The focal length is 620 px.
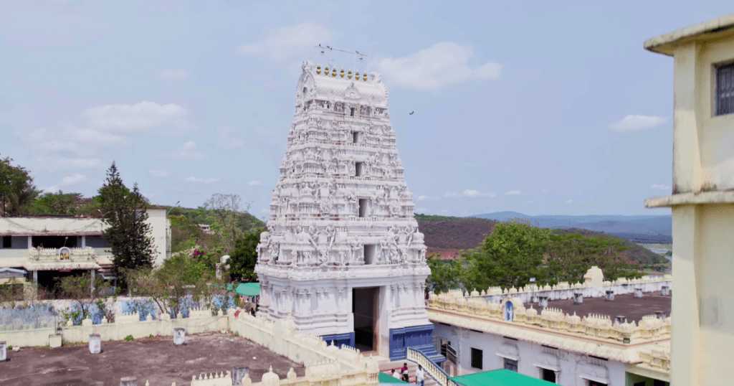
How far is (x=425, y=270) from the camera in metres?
33.0

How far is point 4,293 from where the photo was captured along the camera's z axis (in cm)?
3416

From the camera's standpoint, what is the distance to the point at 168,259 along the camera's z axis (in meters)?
47.9

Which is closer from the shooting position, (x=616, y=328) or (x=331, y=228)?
(x=616, y=328)

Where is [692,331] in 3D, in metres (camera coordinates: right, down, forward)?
(4.05, 1.73, 7.70)

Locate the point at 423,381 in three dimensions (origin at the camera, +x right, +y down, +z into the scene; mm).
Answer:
(2640, 8718, 28641)

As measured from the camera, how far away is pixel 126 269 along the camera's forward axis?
145 feet

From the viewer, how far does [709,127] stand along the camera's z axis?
25.1ft

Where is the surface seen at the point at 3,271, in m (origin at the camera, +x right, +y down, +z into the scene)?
(-23.36, 5.04, 39.69)

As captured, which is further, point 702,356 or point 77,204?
point 77,204

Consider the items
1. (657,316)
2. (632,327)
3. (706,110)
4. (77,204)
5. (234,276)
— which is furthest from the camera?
(77,204)

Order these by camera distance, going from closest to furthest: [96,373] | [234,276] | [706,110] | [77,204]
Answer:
1. [706,110]
2. [96,373]
3. [234,276]
4. [77,204]

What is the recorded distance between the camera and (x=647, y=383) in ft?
78.7

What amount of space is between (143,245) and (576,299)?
99.0 ft

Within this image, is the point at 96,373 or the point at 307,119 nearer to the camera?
the point at 96,373

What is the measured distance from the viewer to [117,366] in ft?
67.3

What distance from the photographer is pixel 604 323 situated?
81.5 ft

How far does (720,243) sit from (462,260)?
175 ft

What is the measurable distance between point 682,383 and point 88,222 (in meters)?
47.1

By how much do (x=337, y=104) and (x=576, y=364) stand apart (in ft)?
57.5

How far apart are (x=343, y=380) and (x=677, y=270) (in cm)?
1168

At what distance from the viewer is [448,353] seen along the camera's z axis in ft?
113

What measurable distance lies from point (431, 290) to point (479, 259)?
5806mm
